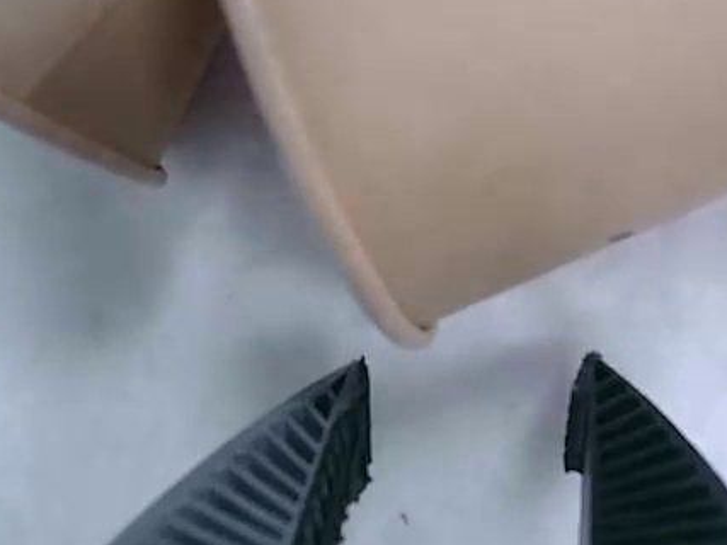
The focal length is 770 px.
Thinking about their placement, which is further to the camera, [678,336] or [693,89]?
[678,336]

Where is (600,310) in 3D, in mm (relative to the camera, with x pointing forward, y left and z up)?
(125, -39, -6)

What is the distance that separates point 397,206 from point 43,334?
0.368 feet

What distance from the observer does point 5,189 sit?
165 millimetres

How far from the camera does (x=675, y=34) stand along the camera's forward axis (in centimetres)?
6.9

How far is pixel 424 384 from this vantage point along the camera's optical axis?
0.135 meters

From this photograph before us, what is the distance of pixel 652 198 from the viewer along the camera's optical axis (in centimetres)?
8.1

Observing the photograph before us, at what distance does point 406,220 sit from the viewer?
0.251ft

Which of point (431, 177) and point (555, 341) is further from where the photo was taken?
point (555, 341)

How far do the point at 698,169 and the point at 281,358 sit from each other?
0.087 metres

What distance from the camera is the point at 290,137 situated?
0.068m

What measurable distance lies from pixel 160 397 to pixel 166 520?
0.224ft

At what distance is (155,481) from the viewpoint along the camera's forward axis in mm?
153

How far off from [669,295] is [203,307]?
3.34 inches

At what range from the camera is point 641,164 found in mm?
77

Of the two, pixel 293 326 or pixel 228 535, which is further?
pixel 293 326

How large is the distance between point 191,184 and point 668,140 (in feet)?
0.325

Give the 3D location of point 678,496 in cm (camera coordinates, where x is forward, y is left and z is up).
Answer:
(8.6, -3.6, -2.5)

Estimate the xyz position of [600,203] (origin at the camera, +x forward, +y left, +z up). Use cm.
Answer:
(8.0, -2.5, 0.7)

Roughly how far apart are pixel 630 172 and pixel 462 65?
0.072ft

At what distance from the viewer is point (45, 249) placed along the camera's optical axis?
16.2 centimetres
